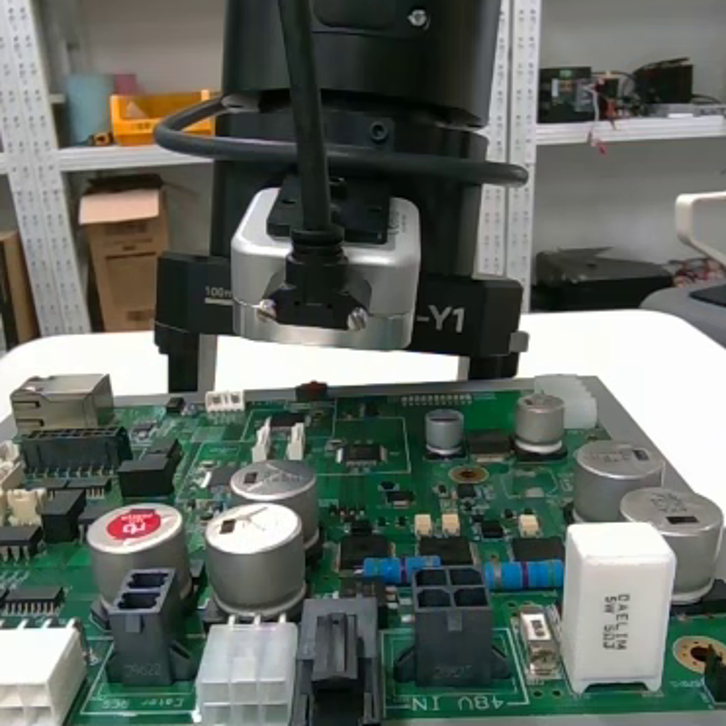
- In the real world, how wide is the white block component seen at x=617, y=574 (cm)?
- about 1.6 centimetres
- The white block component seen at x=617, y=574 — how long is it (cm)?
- about 2.5 centimetres
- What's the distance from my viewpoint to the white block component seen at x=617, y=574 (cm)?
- about 11.4 centimetres
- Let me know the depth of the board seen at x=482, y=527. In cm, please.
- about 17.4 centimetres
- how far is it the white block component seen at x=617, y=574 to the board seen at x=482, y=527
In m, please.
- about 0.061 metres
